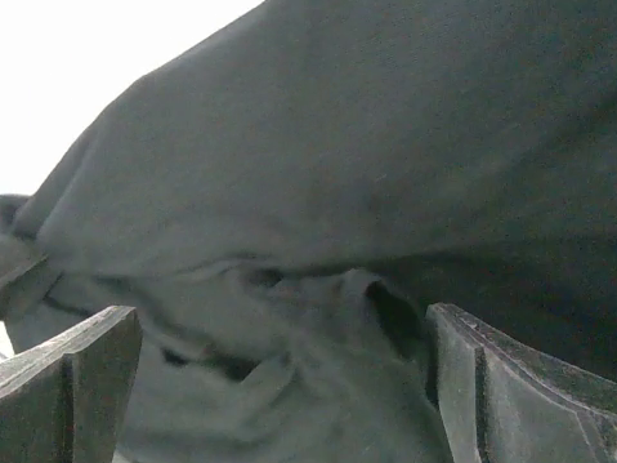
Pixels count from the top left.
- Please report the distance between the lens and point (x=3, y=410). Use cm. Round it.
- 8 centimetres.
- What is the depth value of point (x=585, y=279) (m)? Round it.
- 0.14 metres.
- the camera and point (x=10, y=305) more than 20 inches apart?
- No.
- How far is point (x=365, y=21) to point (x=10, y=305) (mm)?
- 387 millimetres.
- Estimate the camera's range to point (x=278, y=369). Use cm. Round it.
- 23 centimetres.
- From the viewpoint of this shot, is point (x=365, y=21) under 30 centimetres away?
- Yes.
